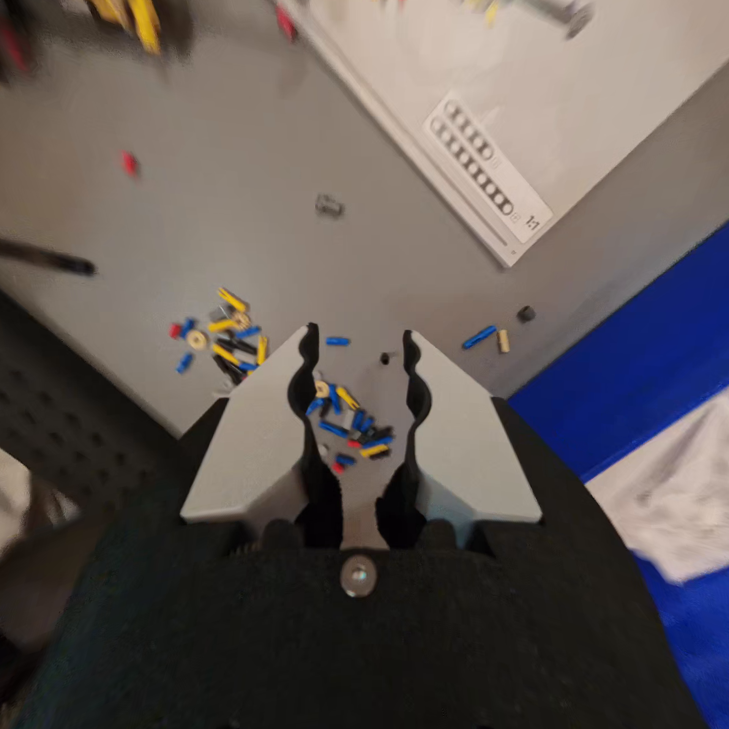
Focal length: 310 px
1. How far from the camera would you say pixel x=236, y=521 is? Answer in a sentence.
Pixel x=236, y=521 lies at roughly 62 mm from the camera.
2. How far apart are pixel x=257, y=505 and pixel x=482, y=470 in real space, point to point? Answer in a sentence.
Pixel x=257, y=505 and pixel x=482, y=470 are 50 mm apart.
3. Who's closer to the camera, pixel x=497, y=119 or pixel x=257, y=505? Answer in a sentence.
Of pixel x=257, y=505 and pixel x=497, y=119, the one nearer the lens is pixel x=257, y=505.
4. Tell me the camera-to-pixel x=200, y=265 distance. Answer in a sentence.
The camera is separated from pixel x=200, y=265 by 208 mm.
